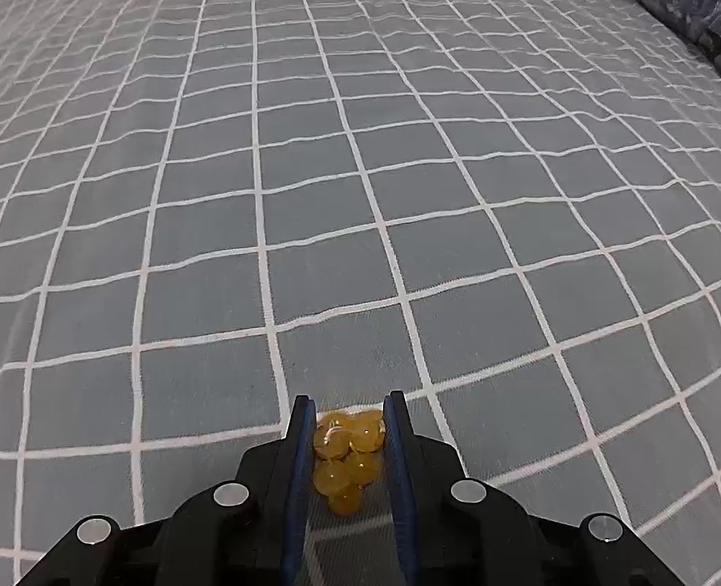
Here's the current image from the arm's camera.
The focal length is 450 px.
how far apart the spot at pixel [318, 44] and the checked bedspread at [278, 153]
Around 0.15 m.
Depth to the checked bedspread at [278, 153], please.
Around 0.21 m.
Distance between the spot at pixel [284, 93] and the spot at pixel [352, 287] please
Around 0.16 m.
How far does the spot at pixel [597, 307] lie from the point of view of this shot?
Around 0.16 m.
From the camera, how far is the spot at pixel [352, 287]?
Around 0.16 m.
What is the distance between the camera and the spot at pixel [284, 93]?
Around 0.25 m.
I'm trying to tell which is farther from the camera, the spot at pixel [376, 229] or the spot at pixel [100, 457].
The spot at pixel [376, 229].
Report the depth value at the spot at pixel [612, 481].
Around 0.12 m.
